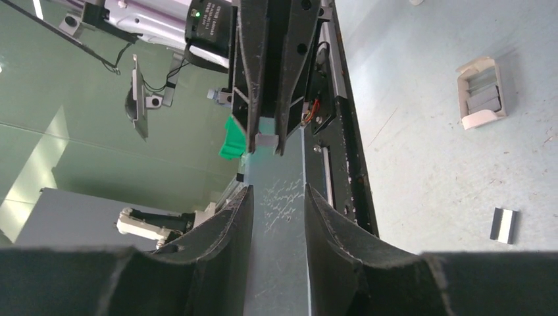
**Question:** I'd like the distance from the camera to the point at [527, 117]. Report lengths in cm.
**Answer:** It's roughly 22.8 centimetres from the lens.

**Question:** Checking: how far is the point at [126, 139] from my camera right now in cm?
**Answer:** Looks like 162.8 centimetres.

**Question:** I'm wondering how far the point at [527, 117] is from the point at [91, 91]. Report lengths in cm.
**Answer:** approx 172.1 centimetres

**Question:** So how far away from us is the point at [376, 205] in this picture in cm?
**Answer:** 36.0 centimetres.

**Question:** Depth check: which is nearer the camera, the point at [328, 178] or the point at [432, 18]?
**Answer:** The point at [432, 18] is closest.

**Question:** Given the point at [91, 91] and the point at [124, 25], return the one closer to the camera.
**Answer:** The point at [124, 25] is nearer the lens.

